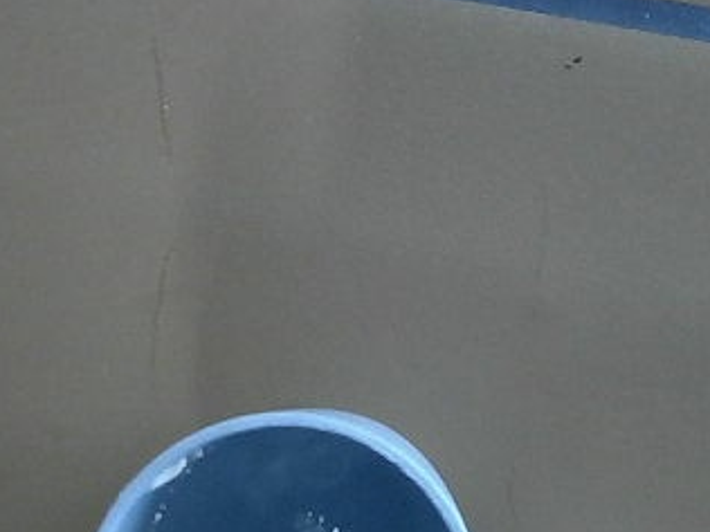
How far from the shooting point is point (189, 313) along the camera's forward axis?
306 mm

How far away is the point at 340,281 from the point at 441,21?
0.268ft

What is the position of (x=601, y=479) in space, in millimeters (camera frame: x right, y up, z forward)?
(70, -61, 294)

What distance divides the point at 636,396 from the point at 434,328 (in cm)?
6.1

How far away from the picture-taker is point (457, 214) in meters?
0.301

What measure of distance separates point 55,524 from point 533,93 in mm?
189

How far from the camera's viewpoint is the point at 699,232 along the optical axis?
0.295 metres

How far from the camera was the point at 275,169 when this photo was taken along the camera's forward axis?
1.006ft

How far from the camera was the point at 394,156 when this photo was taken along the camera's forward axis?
30.4cm

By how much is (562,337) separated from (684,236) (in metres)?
0.045

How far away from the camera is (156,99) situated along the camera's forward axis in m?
0.311

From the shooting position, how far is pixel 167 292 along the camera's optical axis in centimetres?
30.7

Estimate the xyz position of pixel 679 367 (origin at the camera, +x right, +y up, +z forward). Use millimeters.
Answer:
(93, -29, 294)

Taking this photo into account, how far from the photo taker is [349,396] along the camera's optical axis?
0.301m

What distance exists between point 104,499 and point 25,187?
0.314 ft

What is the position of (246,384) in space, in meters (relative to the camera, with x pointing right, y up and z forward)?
(-0.032, -0.035, 0.304)

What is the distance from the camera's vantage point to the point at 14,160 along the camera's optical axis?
31.3cm

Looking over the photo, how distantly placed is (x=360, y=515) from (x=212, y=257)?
86mm
